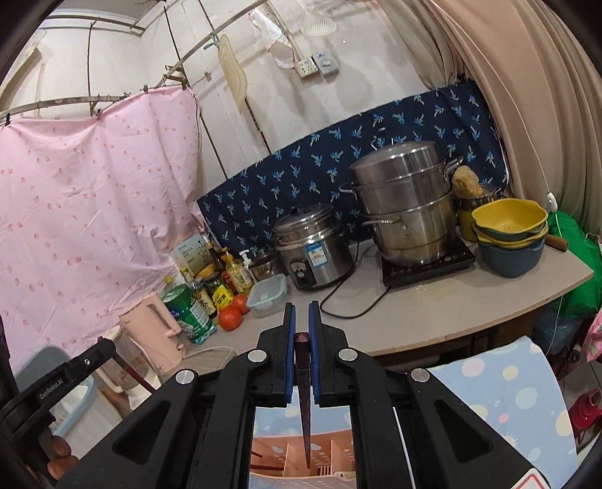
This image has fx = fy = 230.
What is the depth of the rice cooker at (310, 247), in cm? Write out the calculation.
Physical span ≈ 22.9 cm
Endpoints: (283, 261), (343, 231)
Apparent span = √((343 − 283)² + (261 − 231)²) = 67 px
Distance = focal length × physical span ÷ apparent span = 230 × 22.9 ÷ 67 = 78.6 cm
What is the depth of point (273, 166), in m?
0.958
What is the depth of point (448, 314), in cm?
44.6
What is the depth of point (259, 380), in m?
0.069
